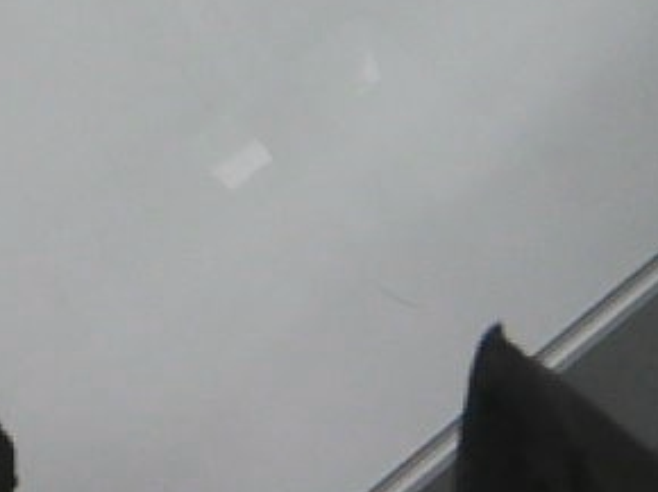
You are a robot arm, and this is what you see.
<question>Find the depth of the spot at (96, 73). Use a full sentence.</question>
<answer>The spot at (96, 73) sits 30 cm from the camera.</answer>
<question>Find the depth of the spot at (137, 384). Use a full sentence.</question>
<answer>The spot at (137, 384) sits 35 cm from the camera.</answer>
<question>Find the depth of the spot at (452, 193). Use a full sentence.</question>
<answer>The spot at (452, 193) sits 39 cm from the camera.</answer>
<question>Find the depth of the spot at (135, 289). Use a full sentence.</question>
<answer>The spot at (135, 289) sits 34 cm from the camera.</answer>
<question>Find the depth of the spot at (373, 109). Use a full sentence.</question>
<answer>The spot at (373, 109) sits 35 cm from the camera.</answer>
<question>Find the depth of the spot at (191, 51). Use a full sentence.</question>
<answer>The spot at (191, 51) sits 31 cm from the camera.</answer>
